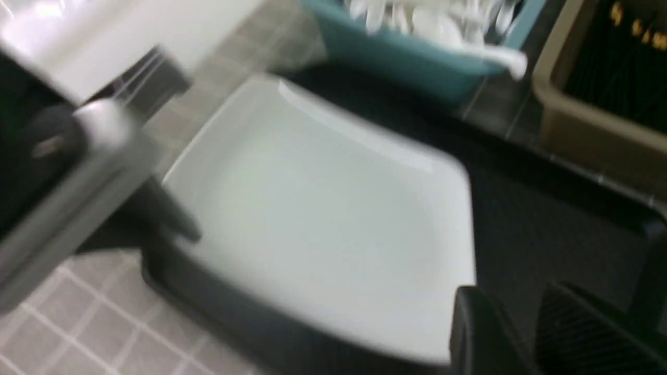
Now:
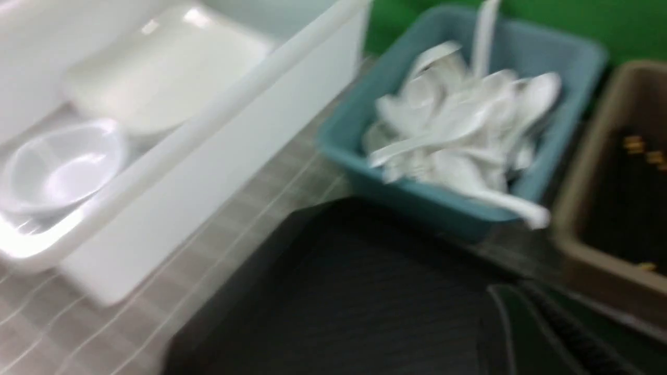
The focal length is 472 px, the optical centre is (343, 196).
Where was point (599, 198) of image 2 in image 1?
[580, 65]
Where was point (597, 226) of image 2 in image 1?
[575, 92]
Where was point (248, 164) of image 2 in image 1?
[220, 23]
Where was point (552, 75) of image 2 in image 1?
out of view
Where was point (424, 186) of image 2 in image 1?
[407, 39]
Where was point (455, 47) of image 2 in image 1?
out of view
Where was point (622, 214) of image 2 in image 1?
[601, 81]
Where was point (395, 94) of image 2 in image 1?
out of view
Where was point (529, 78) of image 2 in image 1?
out of view
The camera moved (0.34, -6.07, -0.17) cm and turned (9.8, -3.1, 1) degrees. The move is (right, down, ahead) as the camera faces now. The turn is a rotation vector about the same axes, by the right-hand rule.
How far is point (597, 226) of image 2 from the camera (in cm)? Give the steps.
In image 1: (575, 92)
Lens distortion: small
Corrected for the turn = (575, 92) rotated by (-9.8, 3.1, -1) degrees = (600, 168)
Disparity in y = 168 - 226 = -58 px
Pixels from centre = 168 - 196 = -28 px
Depth = (focal length × move down - pixels from centre × move ahead) / disparity = (472 × (-6.07) - (-28) × (-0.17)) / (-58) = (-2865.04 - 4.76) / (-58) = -2869.8 / (-58) = 49.5 cm
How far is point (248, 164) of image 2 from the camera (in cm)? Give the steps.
In image 1: (220, 23)
Lens distortion: small
Corrected for the turn = (220, 23) rotated by (-9.8, 3.1, -1) degrees = (250, 113)
Disparity in y = 113 - 164 = -51 px
Pixels from centre = 113 - 196 = -83 px
Depth = (focal length × move down - pixels from centre × move ahead) / disparity = (472 × (-6.07) - (-83) × (-0.17)) / (-51) = (-2865.04 - 14.11) / (-51) = -2879.15 / (-51) = 56.5 cm
